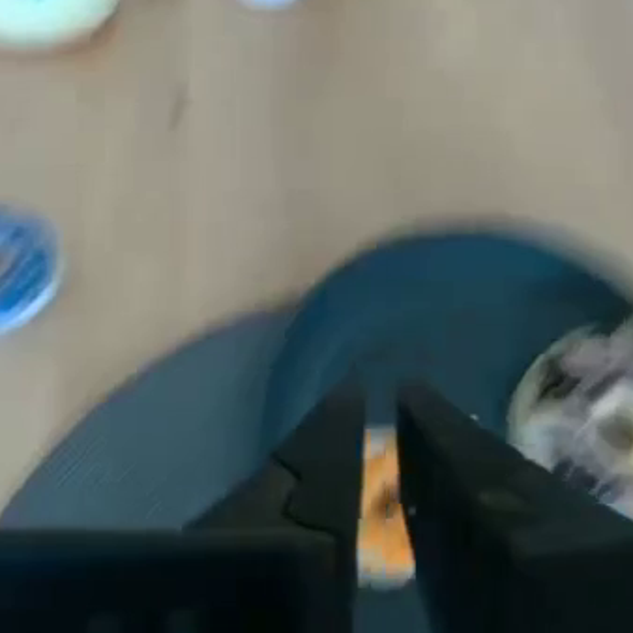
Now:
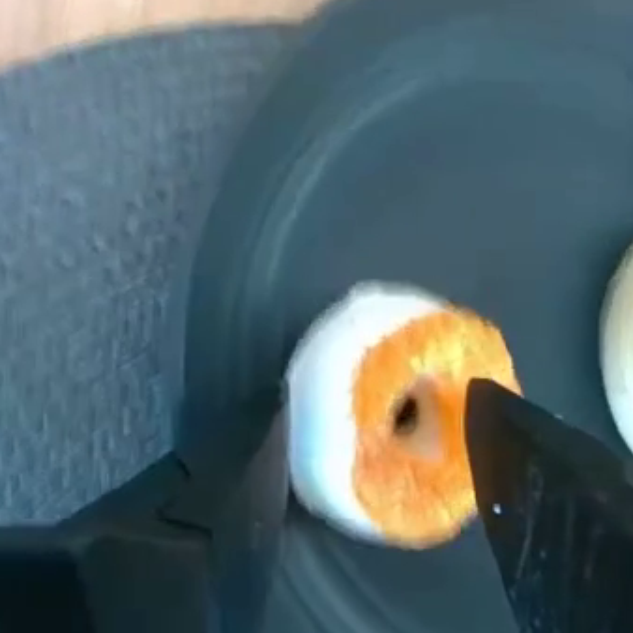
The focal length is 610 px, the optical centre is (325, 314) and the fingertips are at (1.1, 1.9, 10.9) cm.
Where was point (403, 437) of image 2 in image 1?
[387, 517]
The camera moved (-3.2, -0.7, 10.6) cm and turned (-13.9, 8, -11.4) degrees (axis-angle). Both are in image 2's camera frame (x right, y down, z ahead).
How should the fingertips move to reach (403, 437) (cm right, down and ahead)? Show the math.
Same point in image 1: (387, 517)
Lens distortion: small
Corrected for the turn = (387, 517) rotated by (13.9, -8, 11.4) degrees = (276, 362)
Shift in x = 276 - 403 = -127 px
Pixels from centre = 276 - 325 = -49 px
Depth = (focal length * move right - pixels from centre * move ahead) / shift = (610 * (-3.2) - (-49) * 10.6) / (-127) = (-1952 - (-519.4)) / (-127) = -1432.6 / (-127) = 11.3 cm
Right of the camera = (x - centre x) * depth / focal length = (403 - 325) * 11.3 / 610 = 1.4 cm
Down from the camera = (y - centre y) * depth / focal length = (437 - 314) * 11.3 / 610 = 2.3 cm
Offset = (right, down, depth) - fingertips = (1.4, 2.3, 11.3) - (1.1, 1.9, 10.9) = (0.3, 0.4, 0.4) cm
Between the fingers? yes
